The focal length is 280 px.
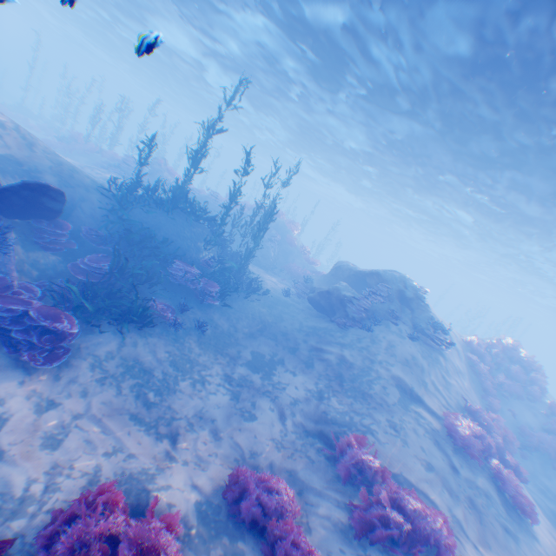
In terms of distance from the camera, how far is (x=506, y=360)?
17656 mm

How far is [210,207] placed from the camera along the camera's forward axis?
2300 cm

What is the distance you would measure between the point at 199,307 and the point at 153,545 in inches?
306

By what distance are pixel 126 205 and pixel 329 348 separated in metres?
10.3

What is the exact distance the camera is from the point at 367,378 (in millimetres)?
10445

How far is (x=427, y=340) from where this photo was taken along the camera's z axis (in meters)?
13.3

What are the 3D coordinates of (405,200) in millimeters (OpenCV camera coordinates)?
(14779, -9029, 32281)

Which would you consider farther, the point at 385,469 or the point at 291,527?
the point at 385,469

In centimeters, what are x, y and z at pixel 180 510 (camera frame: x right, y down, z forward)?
(-183, 435, 520)

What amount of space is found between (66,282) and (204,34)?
832 inches

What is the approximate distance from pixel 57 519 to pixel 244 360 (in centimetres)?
613

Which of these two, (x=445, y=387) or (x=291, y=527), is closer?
(x=291, y=527)

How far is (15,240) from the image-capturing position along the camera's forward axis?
24.0 feet

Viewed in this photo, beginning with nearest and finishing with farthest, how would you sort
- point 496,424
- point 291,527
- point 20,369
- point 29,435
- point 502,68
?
point 291,527 → point 29,435 → point 20,369 → point 502,68 → point 496,424

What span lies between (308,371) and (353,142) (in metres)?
21.1

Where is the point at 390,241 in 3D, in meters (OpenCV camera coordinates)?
(31.34, -10.28, 77.44)

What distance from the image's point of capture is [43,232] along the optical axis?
27.9ft

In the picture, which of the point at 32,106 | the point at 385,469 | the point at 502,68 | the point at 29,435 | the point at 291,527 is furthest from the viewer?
the point at 32,106

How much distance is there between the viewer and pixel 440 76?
1195cm

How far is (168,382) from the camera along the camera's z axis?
8.13 meters

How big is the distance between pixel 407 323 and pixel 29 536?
1415cm

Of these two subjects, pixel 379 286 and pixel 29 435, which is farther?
pixel 379 286

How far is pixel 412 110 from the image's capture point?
1530 cm
